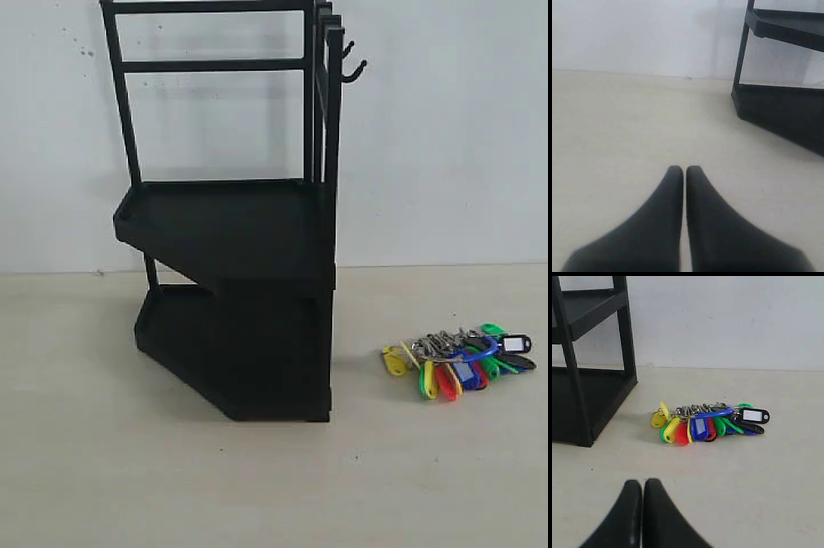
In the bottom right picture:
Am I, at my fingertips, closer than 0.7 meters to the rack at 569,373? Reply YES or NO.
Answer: YES
